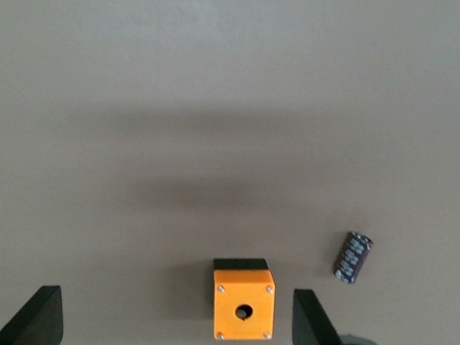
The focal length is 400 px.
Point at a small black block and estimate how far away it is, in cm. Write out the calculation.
Location: (352, 259)
Edges: (340, 280), (362, 234)
Size in the image = √((362 - 340)² + (280 - 234)²) = 51 px
Real size ≈ 6.7 cm
Distance from the camera = focal length · real size / size in the image = 400 · 6.7 / 51 = 52.5 cm
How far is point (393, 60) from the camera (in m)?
0.47
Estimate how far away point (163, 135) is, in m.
0.48
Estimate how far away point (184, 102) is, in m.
0.47
